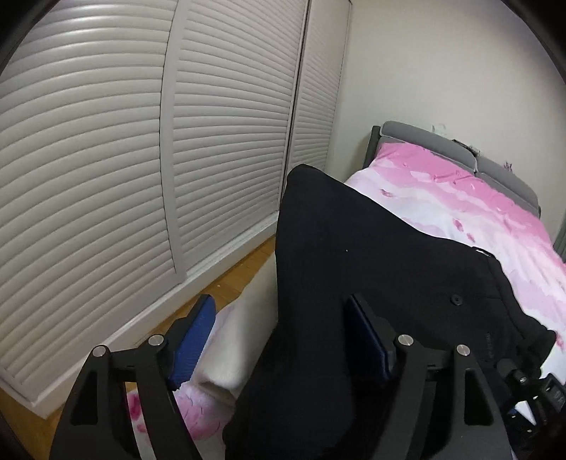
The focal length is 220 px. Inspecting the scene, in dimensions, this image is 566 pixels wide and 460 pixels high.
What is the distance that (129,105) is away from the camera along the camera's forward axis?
1.255 ft

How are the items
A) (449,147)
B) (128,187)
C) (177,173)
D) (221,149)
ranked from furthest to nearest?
(449,147) → (221,149) → (177,173) → (128,187)

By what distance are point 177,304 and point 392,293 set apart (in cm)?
90.5

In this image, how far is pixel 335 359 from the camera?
73 millimetres

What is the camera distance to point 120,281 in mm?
556

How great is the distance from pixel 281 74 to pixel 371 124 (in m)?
1.226

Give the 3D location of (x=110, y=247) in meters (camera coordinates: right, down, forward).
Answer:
(-0.491, 0.020, 0.493)

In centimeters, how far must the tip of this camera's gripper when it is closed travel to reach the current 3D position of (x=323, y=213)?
7.2

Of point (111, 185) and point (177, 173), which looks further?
point (177, 173)

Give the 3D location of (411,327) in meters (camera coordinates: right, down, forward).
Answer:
(0.092, 0.061, 0.123)

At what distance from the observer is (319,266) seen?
0.376ft

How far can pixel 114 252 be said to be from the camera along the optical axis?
509mm

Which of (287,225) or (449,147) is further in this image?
(449,147)

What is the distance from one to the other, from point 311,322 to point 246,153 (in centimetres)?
99.9

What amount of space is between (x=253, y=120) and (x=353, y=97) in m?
1.436

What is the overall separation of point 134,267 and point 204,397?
0.666 m

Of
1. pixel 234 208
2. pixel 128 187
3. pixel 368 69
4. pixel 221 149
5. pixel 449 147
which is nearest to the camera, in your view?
pixel 128 187

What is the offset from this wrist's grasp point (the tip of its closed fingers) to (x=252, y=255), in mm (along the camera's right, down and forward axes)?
(-165, 58, 1175)

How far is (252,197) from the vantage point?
1.157 meters

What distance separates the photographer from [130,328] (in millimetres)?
613

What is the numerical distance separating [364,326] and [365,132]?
2.181m

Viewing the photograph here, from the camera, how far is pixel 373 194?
19.98 inches

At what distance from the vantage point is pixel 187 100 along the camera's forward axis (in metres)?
0.551

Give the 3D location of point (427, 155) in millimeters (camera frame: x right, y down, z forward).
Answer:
(961, -549, 1089)

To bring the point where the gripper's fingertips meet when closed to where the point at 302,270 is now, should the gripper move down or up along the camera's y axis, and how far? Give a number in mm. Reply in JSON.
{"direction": "up", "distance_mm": 20}

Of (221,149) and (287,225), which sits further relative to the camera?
(221,149)

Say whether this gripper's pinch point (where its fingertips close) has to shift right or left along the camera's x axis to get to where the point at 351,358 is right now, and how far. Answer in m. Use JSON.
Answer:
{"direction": "right", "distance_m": 0.029}
